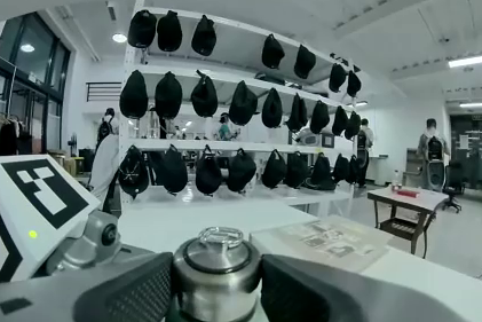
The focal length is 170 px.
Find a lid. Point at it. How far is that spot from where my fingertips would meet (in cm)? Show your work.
Where the fingertips would meet: pixel (208, 248), depth ~ 10.7 cm
Lid: pixel (220, 250), depth ~ 10.0 cm
Forward = object depth - fingertip depth = 10.0 - 10.7 = -0.7 cm
Right of the fingertips ~ 0.8 cm
Down from the fingertips ~ -0.2 cm
Distance = sqrt(forward**2 + right**2 + down**2) = sqrt((-0.7)**2 + 0.8**2 + (-0.2)**2) = 1.1 cm
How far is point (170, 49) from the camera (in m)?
0.871
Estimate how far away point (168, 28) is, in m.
0.788
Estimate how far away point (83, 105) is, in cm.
522.3
